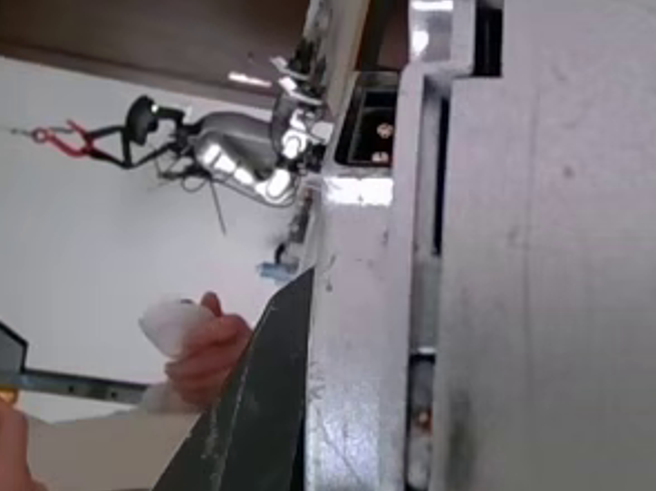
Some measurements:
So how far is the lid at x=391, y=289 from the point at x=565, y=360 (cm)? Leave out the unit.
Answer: 1.3
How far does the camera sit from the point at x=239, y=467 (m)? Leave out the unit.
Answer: 0.070
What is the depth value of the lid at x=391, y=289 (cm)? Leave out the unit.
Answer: 6.1
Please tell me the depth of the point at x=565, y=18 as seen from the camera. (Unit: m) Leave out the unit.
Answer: 0.065
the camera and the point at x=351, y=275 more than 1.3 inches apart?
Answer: Yes.
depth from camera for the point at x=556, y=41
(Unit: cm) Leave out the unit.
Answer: 6.4
